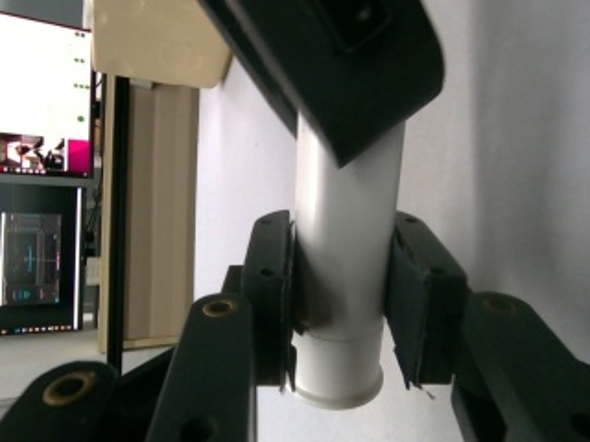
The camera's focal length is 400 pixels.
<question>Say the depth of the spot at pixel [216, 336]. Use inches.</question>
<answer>Approx. 2.4 in</answer>
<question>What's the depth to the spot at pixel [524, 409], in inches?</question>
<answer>Approx. 1.9 in</answer>
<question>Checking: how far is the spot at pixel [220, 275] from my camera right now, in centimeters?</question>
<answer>Approx. 37.6 cm</answer>
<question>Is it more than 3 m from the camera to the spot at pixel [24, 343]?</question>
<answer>No</answer>
